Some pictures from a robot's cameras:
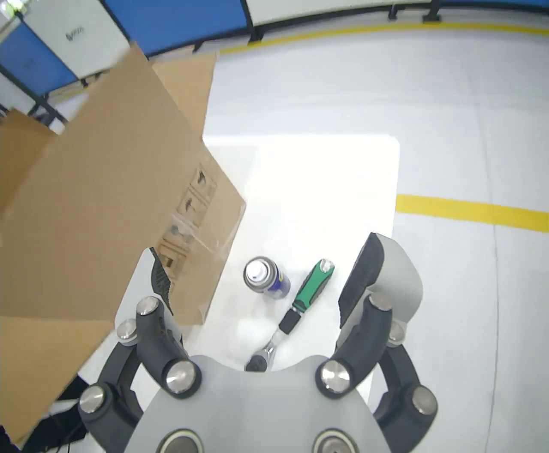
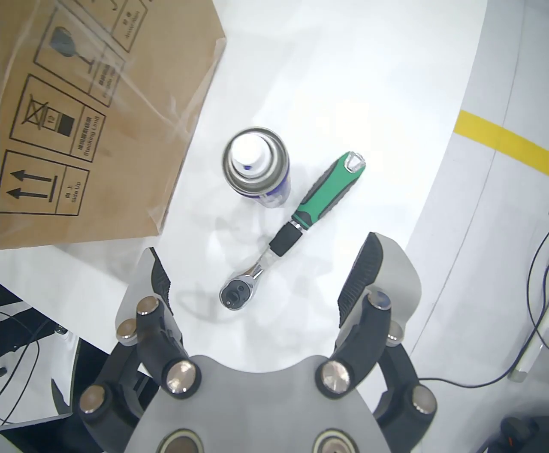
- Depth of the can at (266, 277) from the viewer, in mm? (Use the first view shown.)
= 237
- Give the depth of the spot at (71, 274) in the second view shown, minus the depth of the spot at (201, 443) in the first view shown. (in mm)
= 220
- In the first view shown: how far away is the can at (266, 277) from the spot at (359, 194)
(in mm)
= 223
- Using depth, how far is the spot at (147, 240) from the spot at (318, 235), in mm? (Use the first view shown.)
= 243
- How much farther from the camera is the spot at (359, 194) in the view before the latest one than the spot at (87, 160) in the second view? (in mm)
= 215
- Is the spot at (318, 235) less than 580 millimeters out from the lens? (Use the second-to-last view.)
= Yep.
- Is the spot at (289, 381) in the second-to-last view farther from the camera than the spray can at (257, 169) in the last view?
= Nope.
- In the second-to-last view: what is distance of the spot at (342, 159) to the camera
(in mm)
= 383
